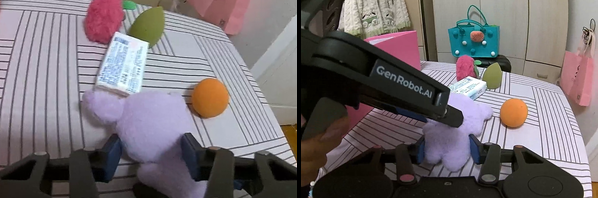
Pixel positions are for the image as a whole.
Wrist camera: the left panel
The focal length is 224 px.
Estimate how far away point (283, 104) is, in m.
1.116
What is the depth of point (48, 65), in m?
0.204
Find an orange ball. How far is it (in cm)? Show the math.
Position in the image: (209, 97)
Edge pixels: (192, 108), (226, 88)
Apparent size = √((226 - 192)² + (108 - 88)²) = 39 px
True size ≈ 4.2 cm
Distance = focal length · true size / apparent size = 224 · 4.2 / 39 = 24.1 cm
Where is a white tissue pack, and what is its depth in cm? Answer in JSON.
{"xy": [122, 62], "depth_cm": 21.4}
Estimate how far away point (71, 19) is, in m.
0.262
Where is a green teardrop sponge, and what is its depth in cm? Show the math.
Position in the image: (147, 25)
Edge pixels: (138, 16), (163, 32)
Apparent size = √((163 - 138)² + (32 - 16)²) = 30 px
True size ≈ 3.7 cm
Distance = focal length · true size / apparent size = 224 · 3.7 / 30 = 27.6 cm
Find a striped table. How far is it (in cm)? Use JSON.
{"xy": [33, 58], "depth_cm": 20.2}
